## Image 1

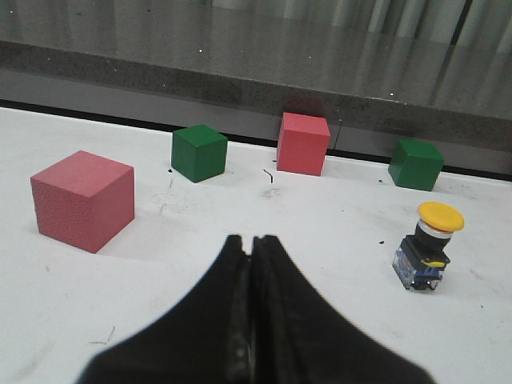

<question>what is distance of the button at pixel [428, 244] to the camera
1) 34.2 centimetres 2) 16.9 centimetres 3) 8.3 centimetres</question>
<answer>1</answer>
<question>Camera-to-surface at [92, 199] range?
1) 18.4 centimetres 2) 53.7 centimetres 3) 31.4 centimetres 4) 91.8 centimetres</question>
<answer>3</answer>
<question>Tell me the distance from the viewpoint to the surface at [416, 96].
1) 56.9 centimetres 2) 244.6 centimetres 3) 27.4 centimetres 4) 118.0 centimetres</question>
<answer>1</answer>
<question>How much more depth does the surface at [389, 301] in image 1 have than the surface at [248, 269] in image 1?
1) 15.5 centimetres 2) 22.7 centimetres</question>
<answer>2</answer>
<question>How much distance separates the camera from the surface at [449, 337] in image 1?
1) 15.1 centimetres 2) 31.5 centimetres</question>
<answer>2</answer>
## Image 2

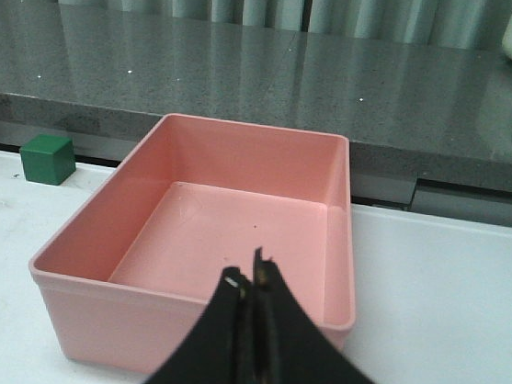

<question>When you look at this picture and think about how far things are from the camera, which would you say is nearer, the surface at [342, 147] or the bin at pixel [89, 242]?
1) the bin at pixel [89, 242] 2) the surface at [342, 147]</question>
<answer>1</answer>
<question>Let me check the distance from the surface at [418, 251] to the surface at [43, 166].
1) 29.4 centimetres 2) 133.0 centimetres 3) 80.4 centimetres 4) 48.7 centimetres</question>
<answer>4</answer>
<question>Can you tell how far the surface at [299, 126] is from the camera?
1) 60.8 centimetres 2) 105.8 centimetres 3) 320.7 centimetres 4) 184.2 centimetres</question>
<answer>1</answer>
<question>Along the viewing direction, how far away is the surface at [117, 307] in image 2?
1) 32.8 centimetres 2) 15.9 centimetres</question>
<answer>1</answer>
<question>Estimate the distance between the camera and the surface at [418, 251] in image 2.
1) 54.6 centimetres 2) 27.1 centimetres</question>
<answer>1</answer>
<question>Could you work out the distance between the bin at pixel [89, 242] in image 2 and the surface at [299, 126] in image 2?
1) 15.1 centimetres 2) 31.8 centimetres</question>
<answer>2</answer>
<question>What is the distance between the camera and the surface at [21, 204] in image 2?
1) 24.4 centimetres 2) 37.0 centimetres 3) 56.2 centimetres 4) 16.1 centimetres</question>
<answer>3</answer>
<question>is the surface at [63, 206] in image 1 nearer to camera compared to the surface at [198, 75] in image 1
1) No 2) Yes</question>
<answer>2</answer>
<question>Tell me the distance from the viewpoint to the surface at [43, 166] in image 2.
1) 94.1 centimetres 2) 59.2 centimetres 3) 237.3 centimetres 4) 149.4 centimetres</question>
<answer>2</answer>
